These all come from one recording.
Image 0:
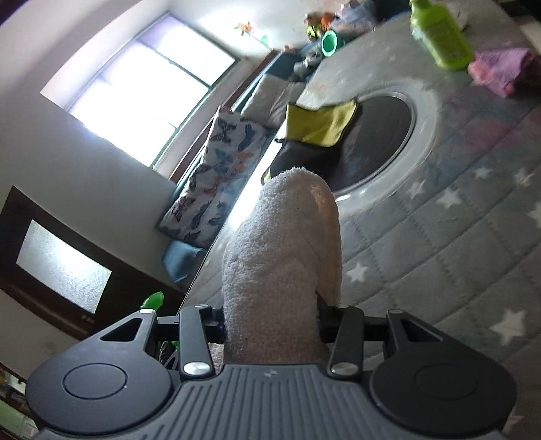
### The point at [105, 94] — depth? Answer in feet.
6.9

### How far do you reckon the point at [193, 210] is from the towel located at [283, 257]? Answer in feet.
5.7

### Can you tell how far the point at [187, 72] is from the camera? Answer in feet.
8.3

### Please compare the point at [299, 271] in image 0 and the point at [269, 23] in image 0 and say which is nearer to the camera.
point at [299, 271] in image 0

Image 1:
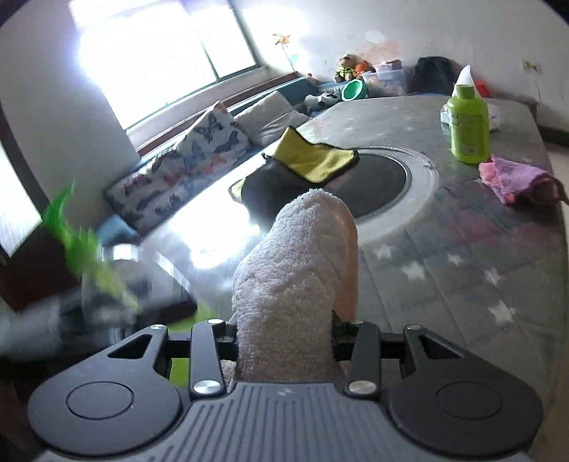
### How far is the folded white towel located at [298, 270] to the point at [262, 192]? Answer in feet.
1.1

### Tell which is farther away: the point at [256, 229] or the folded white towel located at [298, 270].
point at [256, 229]

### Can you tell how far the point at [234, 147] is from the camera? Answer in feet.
6.3

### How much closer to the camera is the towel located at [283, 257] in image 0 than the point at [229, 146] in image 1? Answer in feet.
5.9

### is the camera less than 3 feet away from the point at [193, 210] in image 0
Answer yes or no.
no

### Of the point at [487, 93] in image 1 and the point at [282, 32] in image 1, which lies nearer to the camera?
point at [487, 93] in image 1

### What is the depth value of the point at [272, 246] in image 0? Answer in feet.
0.4

